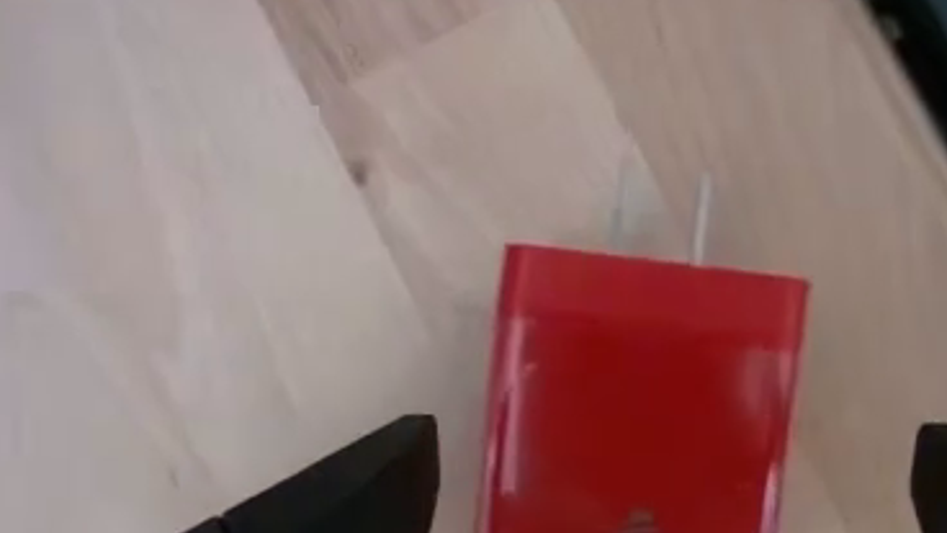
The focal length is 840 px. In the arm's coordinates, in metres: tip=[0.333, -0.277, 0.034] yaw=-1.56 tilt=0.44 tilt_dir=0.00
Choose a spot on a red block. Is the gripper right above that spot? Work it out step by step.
Red block: pixel (634, 449)
Going straight down, the gripper lands at: (664, 449)
Gap right in the image ≈ -0.004 m
Gap up in the image ≈ 0.000 m
Image right, in the arm's axes = (cos(yaw), sin(yaw)) = (cos(-1.56), sin(-1.56)) = (0.011, -1.000)
Image up, in the arm's axes = (-sin(yaw), cos(yaw)) = (1.000, 0.011)
Move = gap right · image right + gap up · image up = -0.004 · (0.011, -1.000) + 0.000 · (1.000, 0.011) = (0.000, 0.004) m
Target = tip + move = (0.333, -0.277) + (0.000, 0.004) = (0.333, -0.273) m
Distance to move = √(0.000² + 0.004²) = 0.004 m
Lined up (within 0.02 m)? 0.004 < 0.02, so yes
